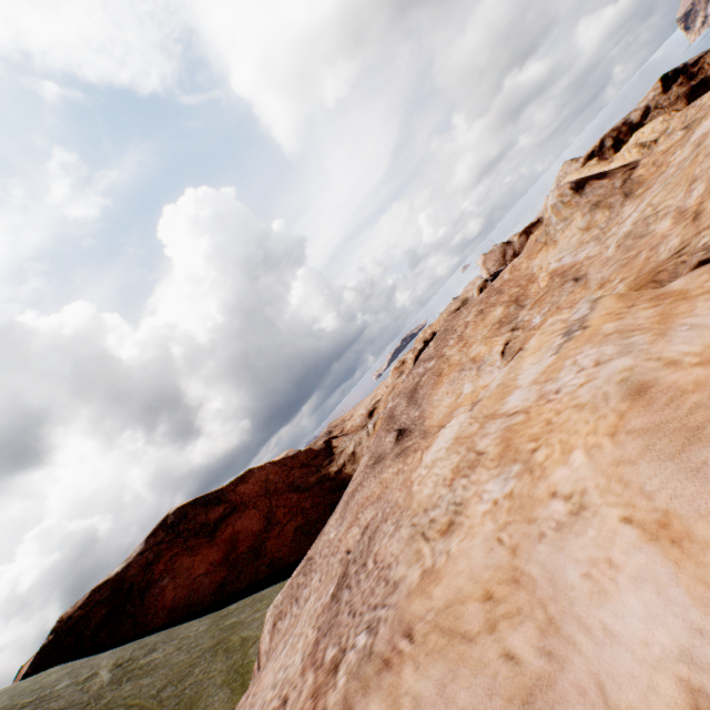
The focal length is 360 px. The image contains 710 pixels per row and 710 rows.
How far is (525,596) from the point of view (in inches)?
156

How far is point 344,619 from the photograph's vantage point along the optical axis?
621 cm

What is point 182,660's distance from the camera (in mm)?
13180

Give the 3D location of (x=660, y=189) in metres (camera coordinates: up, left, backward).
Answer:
(5.89, -10.85, -12.60)

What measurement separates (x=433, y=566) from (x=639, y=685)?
3.07m

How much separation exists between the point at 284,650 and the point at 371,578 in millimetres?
2638

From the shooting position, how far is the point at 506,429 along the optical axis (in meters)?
7.08

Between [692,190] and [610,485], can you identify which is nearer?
[610,485]

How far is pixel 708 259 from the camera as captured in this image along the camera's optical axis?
22.8 ft

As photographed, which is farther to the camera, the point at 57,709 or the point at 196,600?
the point at 196,600

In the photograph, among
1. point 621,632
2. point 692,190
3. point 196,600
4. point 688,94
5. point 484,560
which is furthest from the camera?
point 688,94

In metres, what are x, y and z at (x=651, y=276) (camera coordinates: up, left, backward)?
(1.97, -7.46, -8.92)

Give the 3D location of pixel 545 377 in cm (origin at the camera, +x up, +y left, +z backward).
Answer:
(-47, -395, -737)

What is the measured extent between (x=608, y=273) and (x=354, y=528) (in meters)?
11.7

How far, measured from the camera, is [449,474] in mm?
7531

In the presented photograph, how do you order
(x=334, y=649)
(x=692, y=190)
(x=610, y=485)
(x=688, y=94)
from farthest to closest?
(x=688, y=94) > (x=692, y=190) > (x=334, y=649) > (x=610, y=485)

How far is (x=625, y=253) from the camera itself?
463 inches

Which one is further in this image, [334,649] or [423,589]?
[334,649]

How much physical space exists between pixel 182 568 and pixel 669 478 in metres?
25.8

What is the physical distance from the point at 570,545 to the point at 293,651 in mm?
5661

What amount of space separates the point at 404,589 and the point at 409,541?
1195 millimetres

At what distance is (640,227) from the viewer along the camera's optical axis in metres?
12.2

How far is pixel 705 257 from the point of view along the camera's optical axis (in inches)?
281
